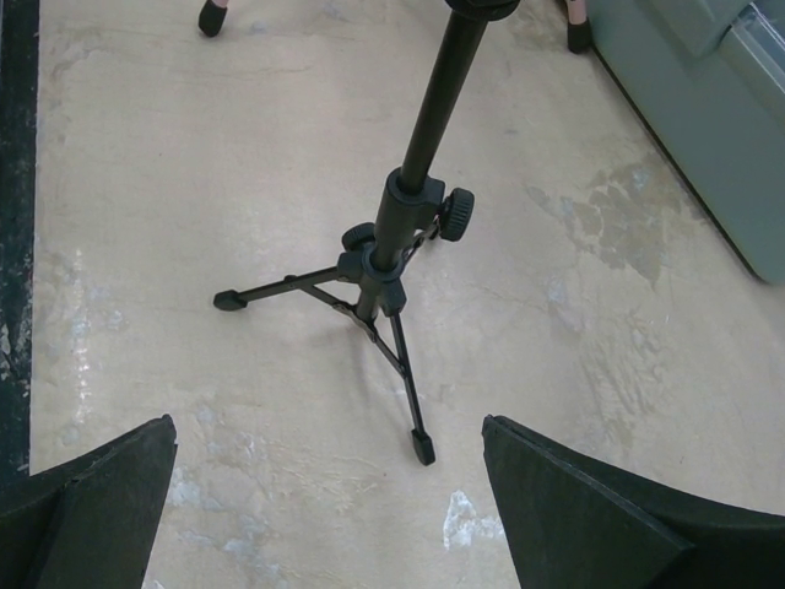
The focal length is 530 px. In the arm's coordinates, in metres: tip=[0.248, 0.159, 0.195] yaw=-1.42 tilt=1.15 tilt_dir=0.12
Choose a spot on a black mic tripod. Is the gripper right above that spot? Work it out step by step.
Black mic tripod: pixel (384, 264)
Spot straight below the gripper: (306, 487)
Gap right in the image ≈ 0.034 m
Gap up in the image ≈ 0.095 m
Image right, in the arm's axes = (cos(yaw), sin(yaw)) = (cos(-1.42), sin(-1.42)) = (0.150, -0.989)
Image up, in the arm's axes = (-sin(yaw), cos(yaw)) = (0.989, 0.150)
Move = gap right × image right + gap up × image up = 0.034 × (0.150, -0.989) + 0.095 × (0.989, 0.150) = (0.099, -0.019) m
Target = tip + move = (0.248, 0.159) + (0.099, -0.019) = (0.347, 0.140) m
Distance to move = √(0.099² + (-0.019)²) = 0.101 m
Lined up (within 0.02 m)? 0.101 ≥ 0.02, so no
